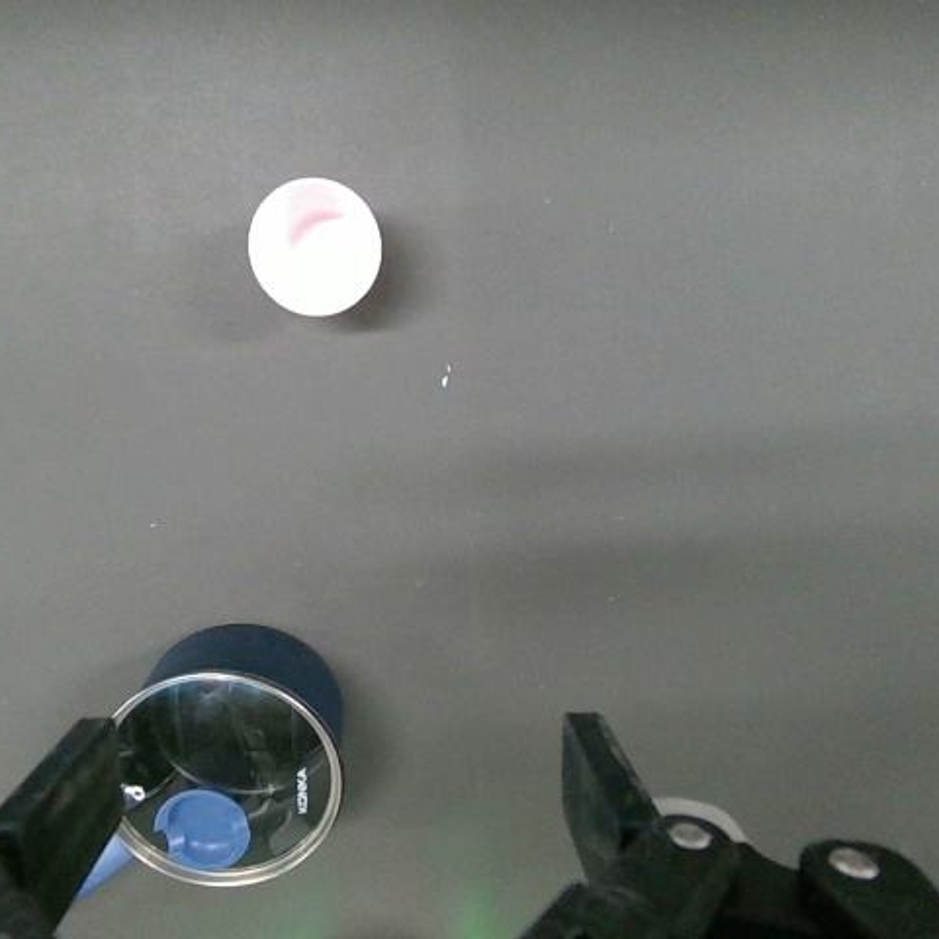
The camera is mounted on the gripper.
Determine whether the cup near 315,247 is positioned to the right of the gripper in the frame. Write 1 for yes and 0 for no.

0

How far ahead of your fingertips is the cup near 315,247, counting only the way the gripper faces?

32.9 centimeters.

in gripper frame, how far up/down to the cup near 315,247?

Up by 17.9 centimeters.

